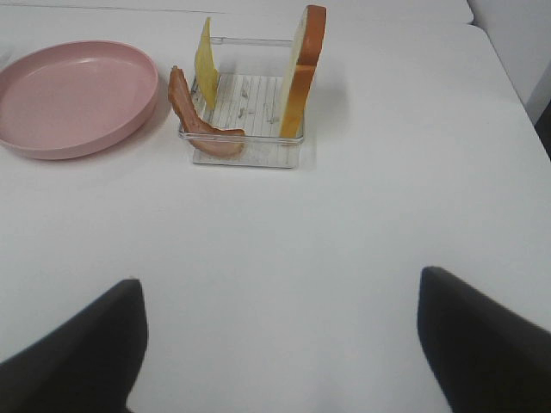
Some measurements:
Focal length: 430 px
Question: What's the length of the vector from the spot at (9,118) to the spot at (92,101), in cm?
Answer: ~9.4 cm

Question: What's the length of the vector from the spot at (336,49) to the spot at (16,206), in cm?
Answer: ~45.9 cm

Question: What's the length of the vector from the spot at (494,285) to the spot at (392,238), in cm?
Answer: ~9.6 cm

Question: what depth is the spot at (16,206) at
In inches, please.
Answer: ~17.5 in

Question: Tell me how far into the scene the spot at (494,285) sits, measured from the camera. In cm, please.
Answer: ~39.1 cm

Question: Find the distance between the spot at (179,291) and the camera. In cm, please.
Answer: ~38.5 cm

